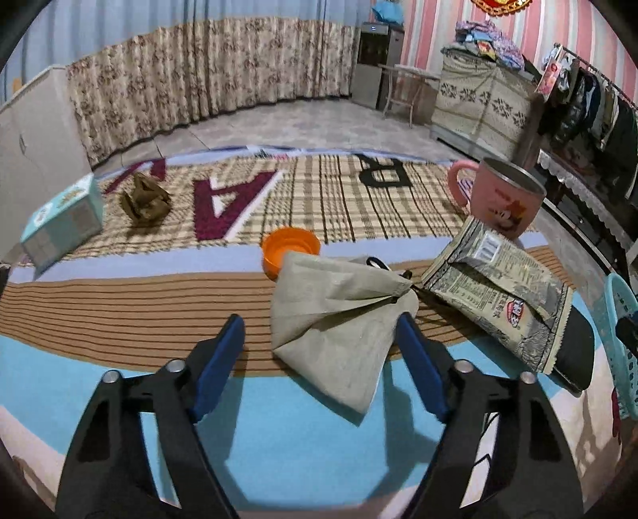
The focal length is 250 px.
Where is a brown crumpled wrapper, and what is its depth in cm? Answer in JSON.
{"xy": [146, 200], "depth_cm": 17.5}
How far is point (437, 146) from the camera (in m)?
1.701
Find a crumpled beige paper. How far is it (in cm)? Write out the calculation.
Location: (339, 315)
Opposite edges: (274, 289), (390, 347)
Size in the image = sqrt((390 - 274)^2 + (347 - 289)^2) = 130 px
Real size: about 6.8 cm
Distance from the camera = focal length * real size / size in the image = 250 * 6.8 / 130 = 13.1 cm
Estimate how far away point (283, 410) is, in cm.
10.6
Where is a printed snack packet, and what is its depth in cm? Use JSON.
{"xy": [503, 296], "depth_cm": 13.5}
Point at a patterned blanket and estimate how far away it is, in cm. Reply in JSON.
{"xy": [120, 304], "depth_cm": 13.2}
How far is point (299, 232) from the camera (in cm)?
17.8
